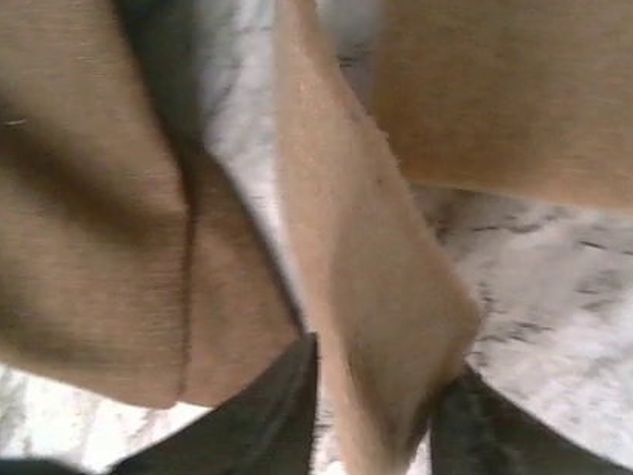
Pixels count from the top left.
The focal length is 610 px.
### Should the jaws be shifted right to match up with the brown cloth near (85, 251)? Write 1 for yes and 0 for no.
0

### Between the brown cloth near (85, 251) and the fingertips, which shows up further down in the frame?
the fingertips

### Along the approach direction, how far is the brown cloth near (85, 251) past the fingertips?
7.1cm

